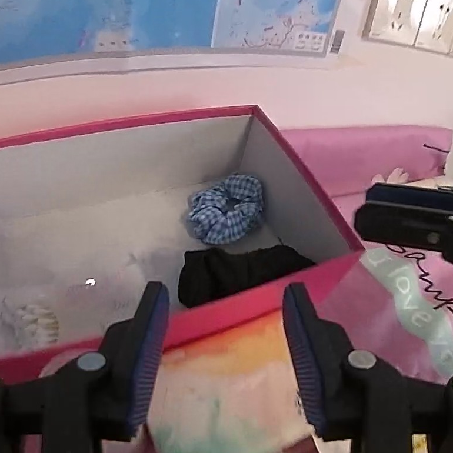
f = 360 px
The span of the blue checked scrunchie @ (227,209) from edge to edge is 8.0 cm.
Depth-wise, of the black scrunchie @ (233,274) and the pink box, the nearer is the black scrunchie.
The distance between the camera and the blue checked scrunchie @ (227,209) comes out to 33.1 cm.
